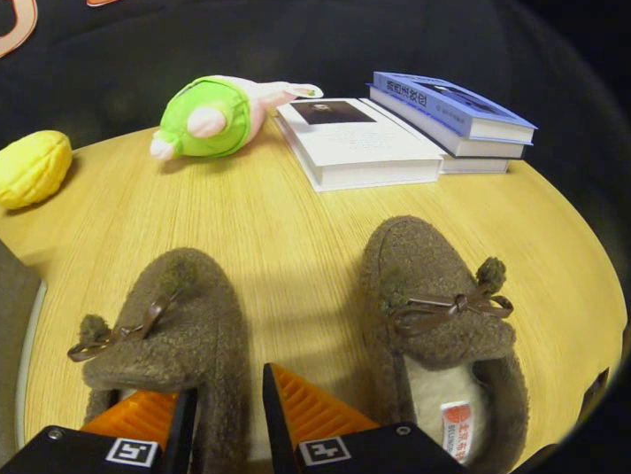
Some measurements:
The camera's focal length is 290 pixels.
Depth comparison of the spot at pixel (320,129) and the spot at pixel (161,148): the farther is the spot at pixel (320,129).
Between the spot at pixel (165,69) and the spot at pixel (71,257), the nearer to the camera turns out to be the spot at pixel (71,257).
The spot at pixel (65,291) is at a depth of 0.189 meters.
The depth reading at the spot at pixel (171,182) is 0.308 meters.
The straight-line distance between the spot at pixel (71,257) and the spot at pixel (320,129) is 0.335 meters.
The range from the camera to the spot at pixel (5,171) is 0.220 meters.
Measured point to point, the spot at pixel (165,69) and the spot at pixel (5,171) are 0.391 meters apart.
